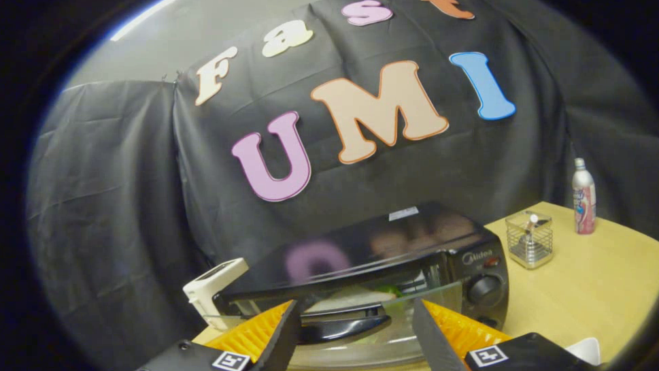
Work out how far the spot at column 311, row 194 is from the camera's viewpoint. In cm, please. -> 73.6 cm
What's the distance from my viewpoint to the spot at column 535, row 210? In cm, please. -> 49.5 cm
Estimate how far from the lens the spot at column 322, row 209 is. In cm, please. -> 73.1 cm
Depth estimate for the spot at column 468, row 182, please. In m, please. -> 0.597 m
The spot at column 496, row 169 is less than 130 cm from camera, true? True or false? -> True
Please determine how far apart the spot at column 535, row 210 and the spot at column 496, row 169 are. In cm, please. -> 21.6 cm
